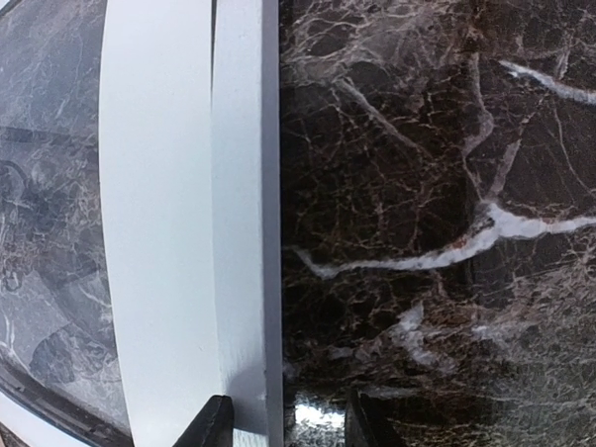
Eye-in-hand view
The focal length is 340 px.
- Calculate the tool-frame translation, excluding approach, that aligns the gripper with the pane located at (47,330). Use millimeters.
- Left: 131 mm, then down: 22 mm.
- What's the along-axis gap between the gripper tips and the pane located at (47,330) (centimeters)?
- 4.9 cm.
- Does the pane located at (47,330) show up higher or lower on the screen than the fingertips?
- Higher.
